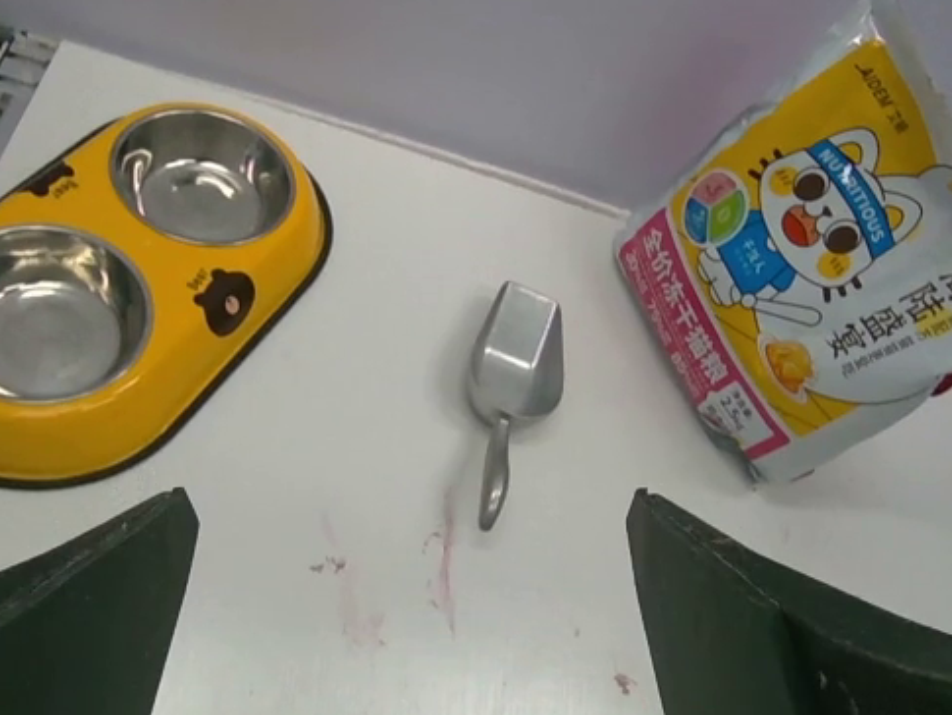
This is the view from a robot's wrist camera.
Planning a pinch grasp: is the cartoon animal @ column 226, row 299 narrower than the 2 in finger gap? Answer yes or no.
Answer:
Yes.
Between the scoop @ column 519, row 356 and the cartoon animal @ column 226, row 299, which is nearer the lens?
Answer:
The cartoon animal, it seems.
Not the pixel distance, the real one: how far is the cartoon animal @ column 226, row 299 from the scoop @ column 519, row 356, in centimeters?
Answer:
The distance is about 24.0 cm.
